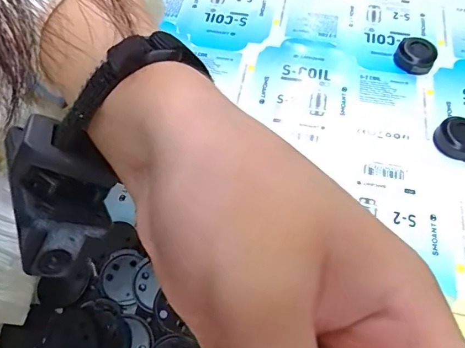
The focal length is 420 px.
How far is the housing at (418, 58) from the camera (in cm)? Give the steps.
Endpoints: (393, 56), (437, 56)
Actual size ≈ 3.4 cm
Size in the image = 437 - 393 = 44 px
Depth = focal length × actual size / size in the image = 420 × 3.4 / 44 = 32.5 cm
